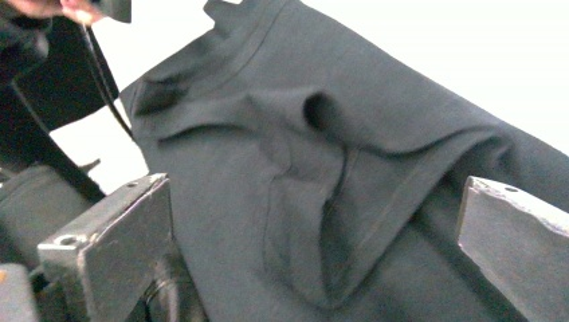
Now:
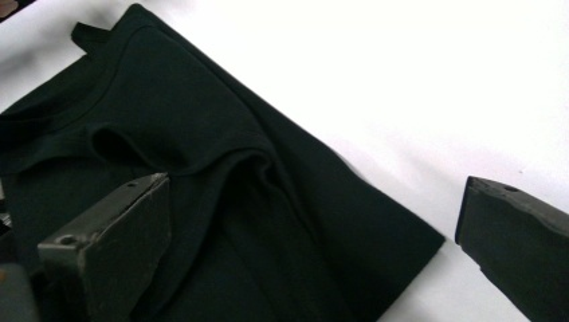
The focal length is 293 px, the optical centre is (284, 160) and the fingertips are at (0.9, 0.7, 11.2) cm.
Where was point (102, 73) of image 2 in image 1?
[244, 43]
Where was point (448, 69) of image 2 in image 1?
out of view
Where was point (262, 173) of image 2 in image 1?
[495, 156]
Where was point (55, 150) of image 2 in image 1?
[201, 118]
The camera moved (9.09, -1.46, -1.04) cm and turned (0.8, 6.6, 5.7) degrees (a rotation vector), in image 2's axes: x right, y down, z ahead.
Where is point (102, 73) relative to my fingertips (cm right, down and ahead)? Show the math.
In image 1: (244, 43)
Lens distortion: small
Without the rotation = (244, 43) rotated by (-0.8, -6.6, -5.7) degrees = (198, 51)
Parallax in x = 198 − 102 = 96 px
Pixels from centre = 198 − 284 = -86 px
Depth = (focal length × move right − pixels from centre × move ahead) / parallax = (293 × 9.09 − (-86) × (-1.04)) / 96 = (2663.37 − 89.44) / 96 = 2573.93 / 96 = 26.8 cm
Right of the camera ≈ -16.8 cm
Down from the camera ≈ -8.1 cm
From the fingertips = (right, down, depth) − fingertips = (-16.8, -8.1, 26.8) − (0.9, 0.7, 11.2) = (-17.7, -8.8, 15.6) cm
Would closing now pinch that exact spot? no
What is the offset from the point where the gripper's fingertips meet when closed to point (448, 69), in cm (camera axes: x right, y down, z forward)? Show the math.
In image 1: out of view, so can't triangulate
Estimated depth ≈ 19.3 cm
Right of the camera ≈ 11.0 cm
Down from the camera ≈ -6.1 cm
From the fingertips = (right, down, depth) − fingertips = (11.0, -6.1, 19.3) − (0.9, 0.7, 11.2) = (10.1, -6.8, 8.1) cm
Would closing now pinch that exact spot? no
